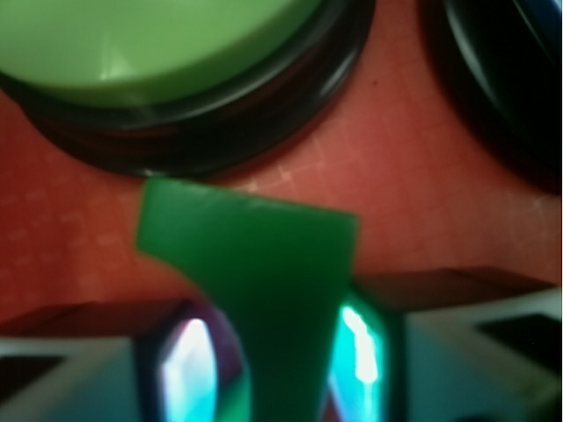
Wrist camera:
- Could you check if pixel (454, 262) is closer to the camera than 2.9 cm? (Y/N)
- N
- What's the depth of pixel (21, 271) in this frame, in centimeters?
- 6.8 cm
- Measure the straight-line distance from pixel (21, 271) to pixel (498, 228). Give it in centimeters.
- 11.9 cm
